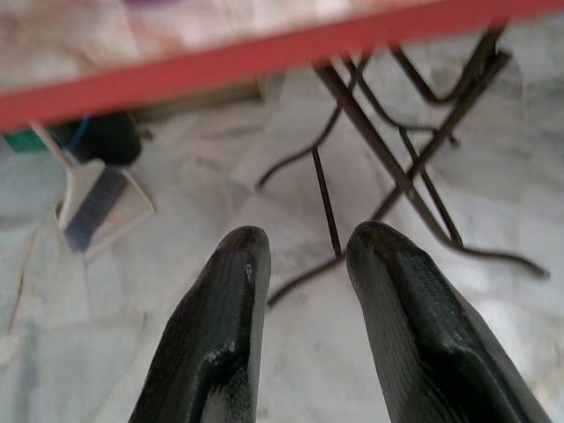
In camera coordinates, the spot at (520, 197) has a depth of 0.95 m.
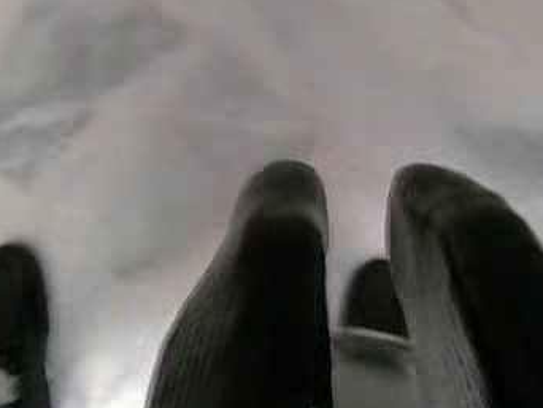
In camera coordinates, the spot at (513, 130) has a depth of 0.62 m.
